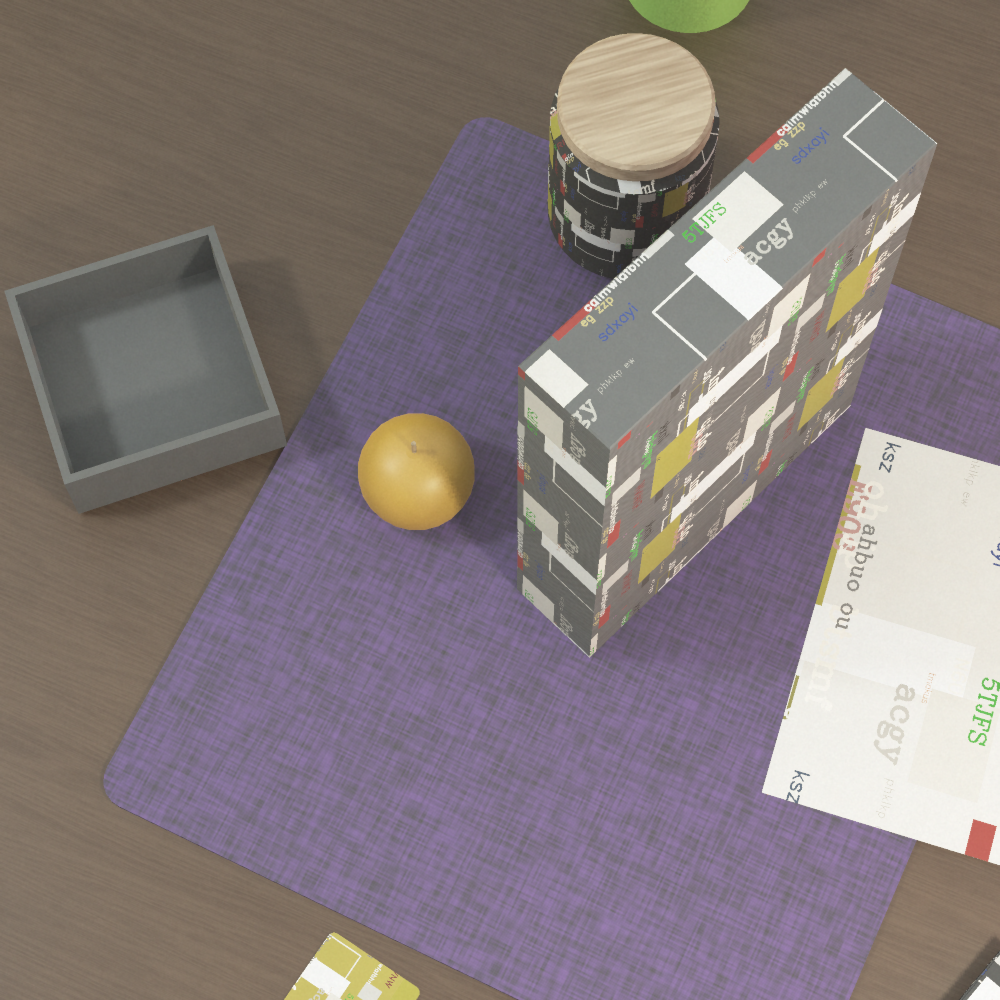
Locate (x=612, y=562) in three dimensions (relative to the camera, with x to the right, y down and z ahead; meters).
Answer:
(0.053, 0.029, 1.100)

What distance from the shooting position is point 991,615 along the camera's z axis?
122.2 cm

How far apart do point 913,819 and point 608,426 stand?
339 millimetres

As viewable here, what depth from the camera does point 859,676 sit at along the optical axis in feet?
3.970

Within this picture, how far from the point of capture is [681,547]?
3.915 feet

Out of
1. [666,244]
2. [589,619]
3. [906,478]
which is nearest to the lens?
[666,244]

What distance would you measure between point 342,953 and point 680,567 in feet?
0.865

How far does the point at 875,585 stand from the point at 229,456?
0.347 metres

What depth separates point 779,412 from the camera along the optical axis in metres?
1.143

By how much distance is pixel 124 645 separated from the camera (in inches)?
48.08

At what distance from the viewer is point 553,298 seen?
1.290 m

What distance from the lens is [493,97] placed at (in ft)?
4.393

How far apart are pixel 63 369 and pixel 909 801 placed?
504 mm

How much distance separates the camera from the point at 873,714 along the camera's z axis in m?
1.203

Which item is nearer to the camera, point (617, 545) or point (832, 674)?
point (617, 545)

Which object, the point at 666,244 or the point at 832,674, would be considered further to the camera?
the point at 832,674

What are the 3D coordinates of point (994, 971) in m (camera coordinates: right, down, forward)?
(0.240, 0.229, 1.141)
